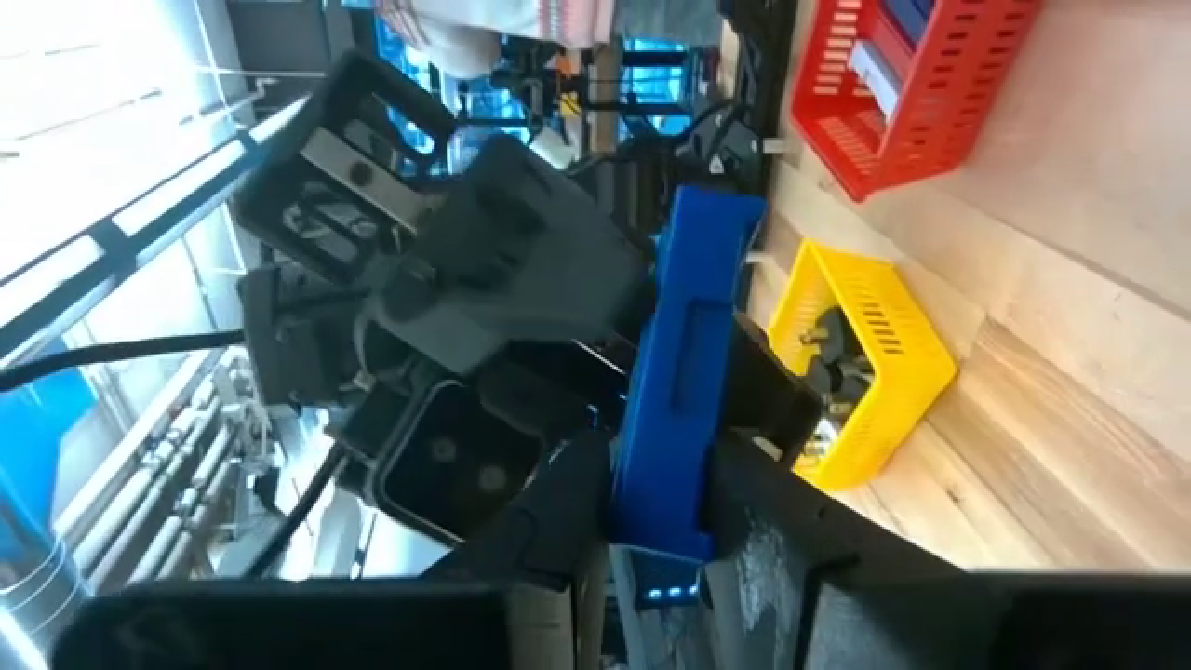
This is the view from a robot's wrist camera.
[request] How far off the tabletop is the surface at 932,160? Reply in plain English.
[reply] Relative to the tabletop, the height of the surface at 932,160 is 0.9 inches.
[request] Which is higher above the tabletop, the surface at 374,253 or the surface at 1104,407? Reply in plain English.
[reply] The one that's higher is the surface at 374,253.
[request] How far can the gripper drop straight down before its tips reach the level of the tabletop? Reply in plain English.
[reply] The fingertips are 8.2 inches off the tabletop.
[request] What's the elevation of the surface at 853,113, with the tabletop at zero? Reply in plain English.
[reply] Measured up from the tabletop, the surface at 853,113 is at 1.0 inches.
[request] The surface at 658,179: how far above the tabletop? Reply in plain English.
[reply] Relative to the tabletop, the height of the surface at 658,179 is 4.2 inches.
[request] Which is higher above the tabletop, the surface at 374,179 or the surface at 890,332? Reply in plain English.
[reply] The one that's higher is the surface at 374,179.
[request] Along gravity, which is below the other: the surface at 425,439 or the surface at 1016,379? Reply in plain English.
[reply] The one that's lower is the surface at 1016,379.
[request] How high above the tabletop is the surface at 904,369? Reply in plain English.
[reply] Relative to the tabletop, the height of the surface at 904,369 is 1.5 inches.
